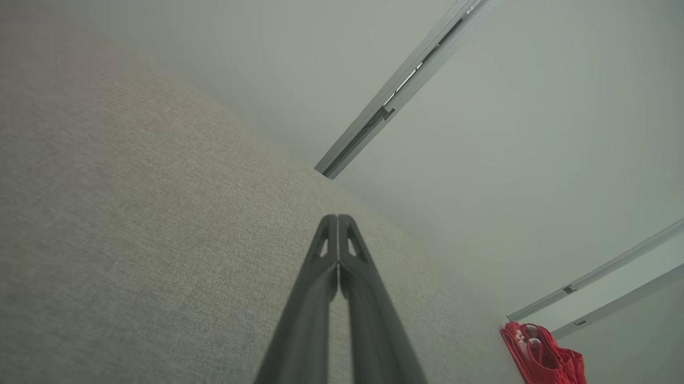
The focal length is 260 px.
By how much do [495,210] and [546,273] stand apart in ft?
1.21

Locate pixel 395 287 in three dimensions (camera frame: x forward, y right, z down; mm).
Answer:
(325, 66, 103)

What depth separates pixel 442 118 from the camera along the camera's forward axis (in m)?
0.68

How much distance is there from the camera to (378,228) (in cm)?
42.5

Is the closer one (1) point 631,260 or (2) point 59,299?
(2) point 59,299

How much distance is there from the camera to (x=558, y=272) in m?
0.92

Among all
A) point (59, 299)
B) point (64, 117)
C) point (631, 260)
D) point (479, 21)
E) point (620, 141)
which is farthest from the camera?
point (631, 260)

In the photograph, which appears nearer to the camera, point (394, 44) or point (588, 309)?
point (394, 44)

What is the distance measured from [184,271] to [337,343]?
0.423ft

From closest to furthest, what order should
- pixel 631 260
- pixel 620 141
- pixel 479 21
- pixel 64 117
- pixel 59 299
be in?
pixel 59 299, pixel 64 117, pixel 479 21, pixel 620 141, pixel 631 260

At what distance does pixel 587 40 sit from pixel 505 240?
582mm

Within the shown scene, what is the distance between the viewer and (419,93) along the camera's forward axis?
0.65m

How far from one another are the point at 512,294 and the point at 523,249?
219 mm

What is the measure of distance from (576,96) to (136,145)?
89.2cm

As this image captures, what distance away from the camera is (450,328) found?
0.35m

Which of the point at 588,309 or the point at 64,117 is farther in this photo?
the point at 588,309

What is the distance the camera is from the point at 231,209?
23.3 centimetres

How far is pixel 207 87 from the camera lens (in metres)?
0.61

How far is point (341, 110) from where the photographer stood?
65.7 cm

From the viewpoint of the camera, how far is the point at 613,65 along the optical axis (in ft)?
1.91

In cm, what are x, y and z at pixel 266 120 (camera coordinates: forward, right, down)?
(66.3, -19.2, -21.6)

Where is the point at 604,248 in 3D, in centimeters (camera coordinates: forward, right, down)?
(85.8, 89.8, 15.1)

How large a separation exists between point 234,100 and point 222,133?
0.38 metres
